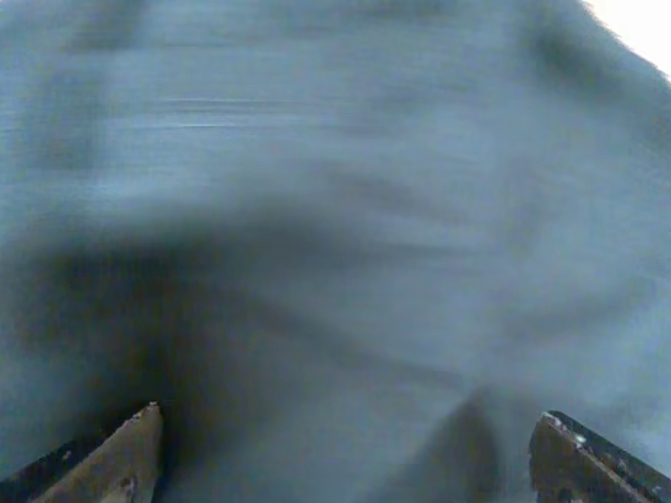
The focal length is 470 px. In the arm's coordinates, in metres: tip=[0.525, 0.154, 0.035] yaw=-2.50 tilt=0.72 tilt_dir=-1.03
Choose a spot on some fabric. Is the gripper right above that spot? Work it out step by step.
Fabric: at (300, 218)
Spot straight below the gripper: (339, 419)
Error right in the picture ≈ -0.012 m
Error up in the picture ≈ 0.051 m
Picture right, in the arm's axes = (cos(yaw), sin(yaw)) = (cos(-2.50), sin(-2.50)) = (-0.801, -0.598)
Picture up, in the arm's axes = (-sin(yaw), cos(yaw)) = (0.598, -0.801)
Move = error right * picture right + error up * picture up = -0.012 * (-0.801, -0.598) + 0.051 * (0.598, -0.801) = (0.040, -0.034) m
New position = tip + move = (0.525, 0.154) + (0.040, -0.034) = (0.565, 0.120) m
Distance to move = sqrt(0.040^2 + (-0.034)^2) = 0.052 m
Lined up (within 0.02 m)? 0.052 >= 0.02, so no
